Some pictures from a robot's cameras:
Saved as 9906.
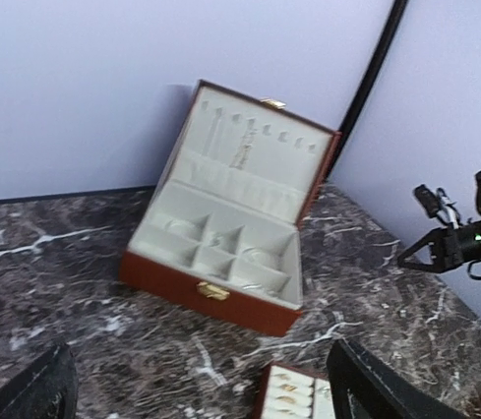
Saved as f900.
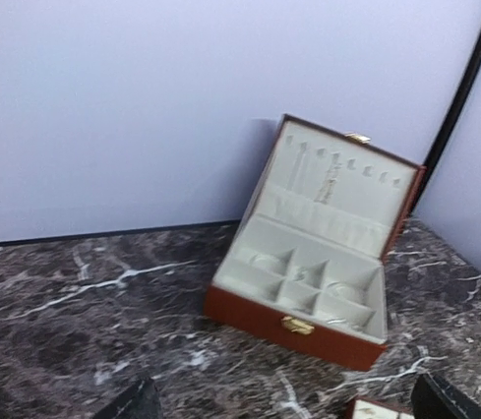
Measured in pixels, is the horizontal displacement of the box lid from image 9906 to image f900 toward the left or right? right
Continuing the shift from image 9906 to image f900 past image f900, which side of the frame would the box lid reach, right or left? right
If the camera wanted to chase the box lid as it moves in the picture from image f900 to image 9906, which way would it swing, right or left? left
